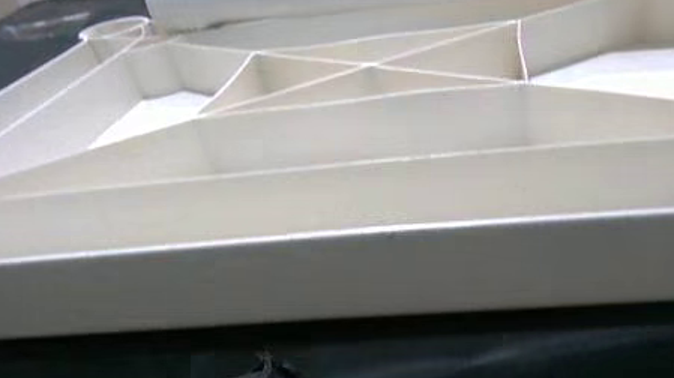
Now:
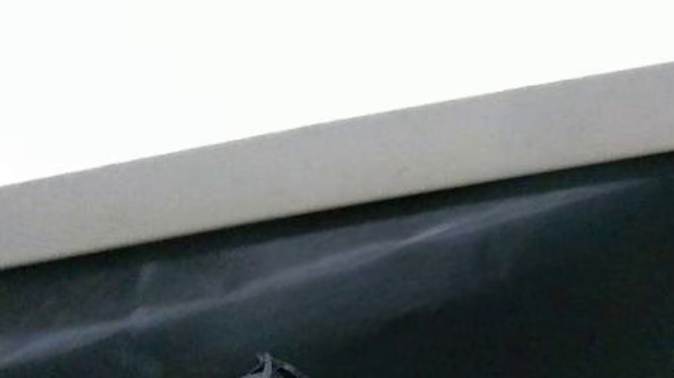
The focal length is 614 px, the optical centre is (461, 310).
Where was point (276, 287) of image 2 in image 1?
out of view
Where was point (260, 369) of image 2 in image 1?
on the gripper
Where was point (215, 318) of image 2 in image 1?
out of view
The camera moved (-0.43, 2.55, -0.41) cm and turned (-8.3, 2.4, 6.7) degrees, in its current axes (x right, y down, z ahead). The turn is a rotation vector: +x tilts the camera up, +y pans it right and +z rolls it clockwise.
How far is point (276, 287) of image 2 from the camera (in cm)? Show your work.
In image 1: out of view, so can't triangulate
Estimated depth ≈ 20.3 cm
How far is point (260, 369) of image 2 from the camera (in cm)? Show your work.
In image 1: it moves with the camera, so can't triangulate
Estimated depth ≈ 9.7 cm
